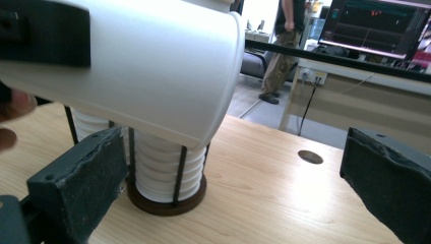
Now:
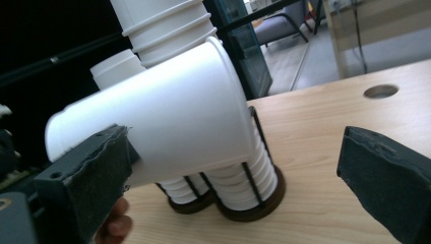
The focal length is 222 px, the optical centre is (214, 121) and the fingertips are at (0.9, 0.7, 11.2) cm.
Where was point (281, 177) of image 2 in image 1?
[203, 187]
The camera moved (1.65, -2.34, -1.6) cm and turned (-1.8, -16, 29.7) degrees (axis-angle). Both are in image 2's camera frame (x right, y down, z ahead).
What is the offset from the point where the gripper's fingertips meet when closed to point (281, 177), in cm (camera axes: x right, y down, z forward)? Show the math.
Match in image 1: (203, 187)
Lens distortion: small
Corrected for the turn = (203, 187) rotated by (1.8, 16, -29.7) degrees = (297, 163)
Parallax in x = 297 − 281 = 16 px
Pixels from centre = 297 − 214 = 83 px
Depth = (focal length × move right − pixels from centre × move ahead) ÷ parallax = (222 × 1.65 − 83 × (-1.6)) ÷ 16 = (366.3 − (-132.8)) ÷ 16 = 499.1 ÷ 16 = 31.2 cm
Right of the camera = (x − centre x) × depth ÷ focal length = (281 − 214) × 31.2 ÷ 222 = 9.4 cm
Down from the camera = (y − centre y) × depth ÷ focal length = (177 − 121) × 31.2 ÷ 222 = 7.9 cm
Offset = (right, down, depth) − fingertips = (9.4, 7.9, 31.2) − (0.9, 0.7, 11.2) = (8.5, 7.2, 20.0) cm
Between the fingers? no
